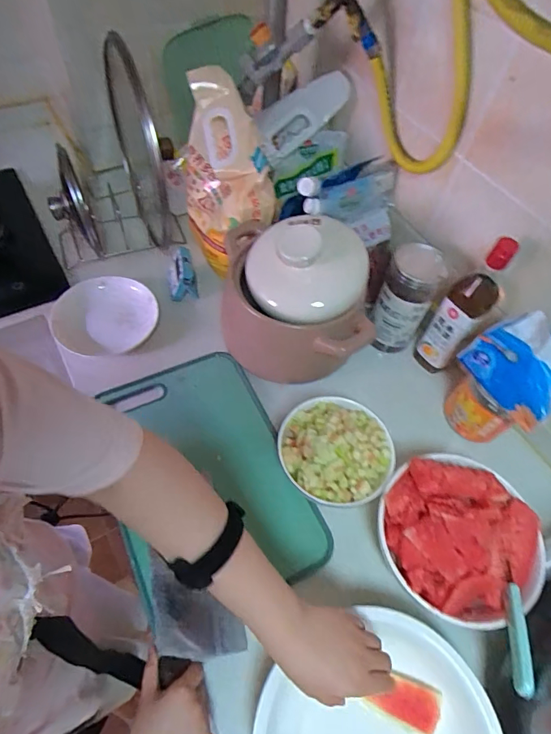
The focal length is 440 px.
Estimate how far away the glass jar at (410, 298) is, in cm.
72.4
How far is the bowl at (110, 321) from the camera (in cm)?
77.1
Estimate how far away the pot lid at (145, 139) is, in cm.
79.5
